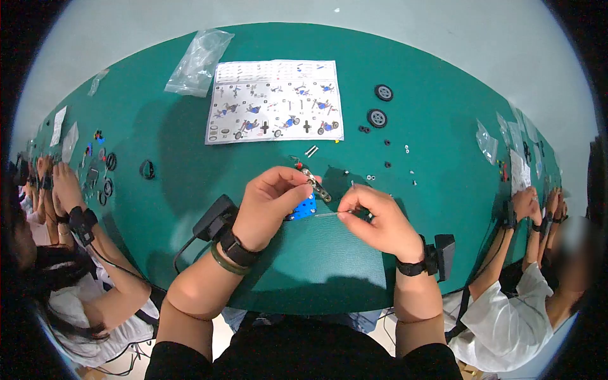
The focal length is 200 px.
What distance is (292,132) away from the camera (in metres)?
0.303

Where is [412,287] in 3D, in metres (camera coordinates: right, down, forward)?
(0.165, 0.158, 0.238)

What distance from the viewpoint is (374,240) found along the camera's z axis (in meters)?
0.232

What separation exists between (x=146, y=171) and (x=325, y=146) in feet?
1.099

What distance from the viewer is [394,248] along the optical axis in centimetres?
22.9

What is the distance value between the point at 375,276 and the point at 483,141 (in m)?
0.429

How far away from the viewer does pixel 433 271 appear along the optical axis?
216 millimetres

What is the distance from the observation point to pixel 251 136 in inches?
11.70

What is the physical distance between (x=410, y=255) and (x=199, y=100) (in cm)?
42.9

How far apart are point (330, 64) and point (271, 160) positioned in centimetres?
22.0

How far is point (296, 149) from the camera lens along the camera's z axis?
0.306 m

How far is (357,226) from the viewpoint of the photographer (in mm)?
243

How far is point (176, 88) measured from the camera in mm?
290

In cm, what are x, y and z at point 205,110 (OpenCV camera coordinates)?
(-17.9, -13.4, 29.5)

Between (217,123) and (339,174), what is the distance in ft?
0.723

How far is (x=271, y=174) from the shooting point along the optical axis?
241 mm

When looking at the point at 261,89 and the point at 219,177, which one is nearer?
the point at 219,177

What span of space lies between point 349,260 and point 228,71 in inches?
15.85

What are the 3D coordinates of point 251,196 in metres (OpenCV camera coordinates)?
(-0.065, 0.013, 0.228)
